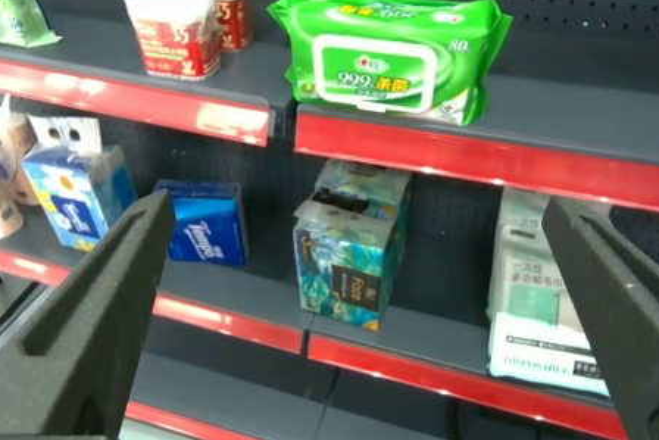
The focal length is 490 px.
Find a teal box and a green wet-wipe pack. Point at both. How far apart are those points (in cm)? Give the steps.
Teal box: at (80, 180), depth: about 72.8 cm
Green wet-wipe pack: at (393, 55), depth: about 42.3 cm
Offset across the image: about 43.6 cm
Depth offset = 72.8 - 42.3 = 30.5 cm
Straight-line distance = sqrt(offset across the image^2 + depth offset^2) = sqrt(43.6^2 + 30.5^2) = 53.2 cm
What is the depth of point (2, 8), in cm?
55.1
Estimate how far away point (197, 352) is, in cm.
109.2
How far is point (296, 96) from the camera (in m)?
0.499
